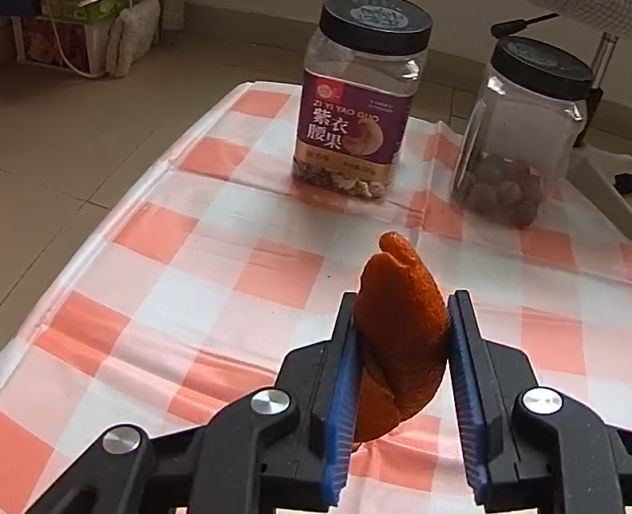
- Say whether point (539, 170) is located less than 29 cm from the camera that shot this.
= no
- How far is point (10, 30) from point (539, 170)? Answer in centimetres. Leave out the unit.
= 138.9
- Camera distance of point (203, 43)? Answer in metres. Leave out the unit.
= 1.272
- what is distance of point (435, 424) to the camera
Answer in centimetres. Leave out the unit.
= 29.9
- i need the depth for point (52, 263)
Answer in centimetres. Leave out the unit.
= 69.7
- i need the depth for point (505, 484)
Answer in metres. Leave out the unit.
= 0.066
